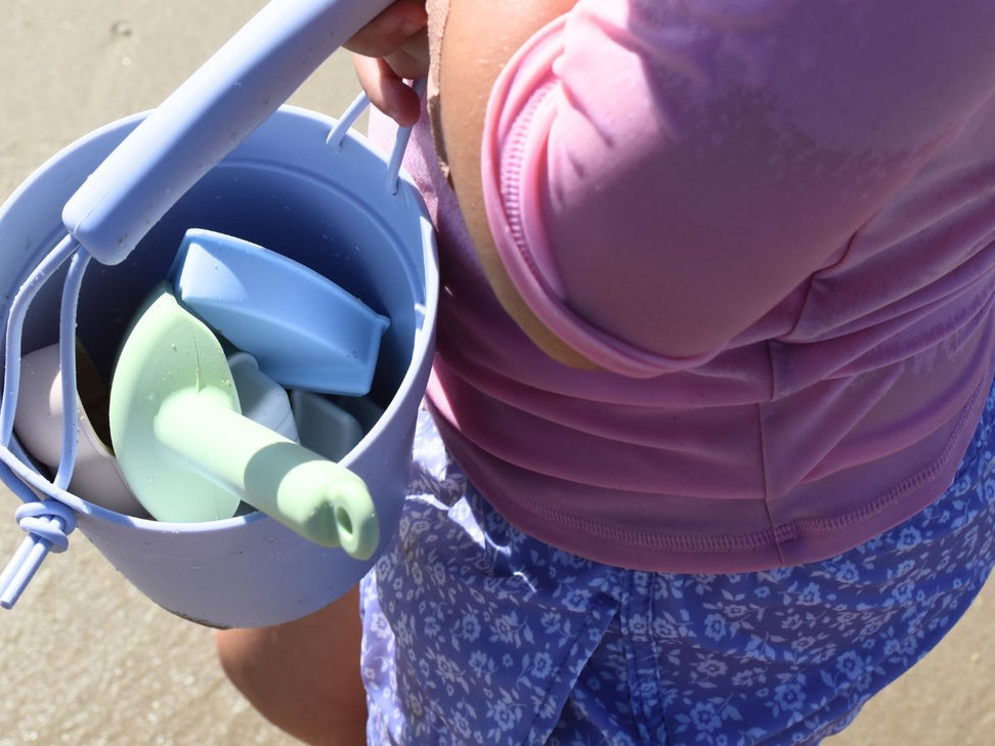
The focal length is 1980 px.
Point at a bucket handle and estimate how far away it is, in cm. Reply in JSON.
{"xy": [174, 169], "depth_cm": 63.9}
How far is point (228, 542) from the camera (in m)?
0.686
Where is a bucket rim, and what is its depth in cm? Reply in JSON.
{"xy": [214, 526], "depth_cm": 67.6}
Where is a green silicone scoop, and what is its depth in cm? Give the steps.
Pixel: (219, 441)
Opposite edges: (118, 355), (366, 557)
Apparent size = sqrt((366 - 118)^2 + (557 - 355)^2) = 320 px
Real size: about 11.7 cm
Distance from the camera = focal length * real size / apparent size = 1980 * 11.7 / 320 = 72.4 cm
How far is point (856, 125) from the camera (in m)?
0.545
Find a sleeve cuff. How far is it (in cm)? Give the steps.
Pixel: (529, 198)
Opposite edges: (503, 70), (595, 363)
Apparent size = sqrt((595 - 503)^2 + (363 - 70)^2) = 307 px
Real size: about 9.2 cm
Distance from the camera = focal length * real size / apparent size = 1980 * 9.2 / 307 = 59.3 cm
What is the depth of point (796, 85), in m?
0.543
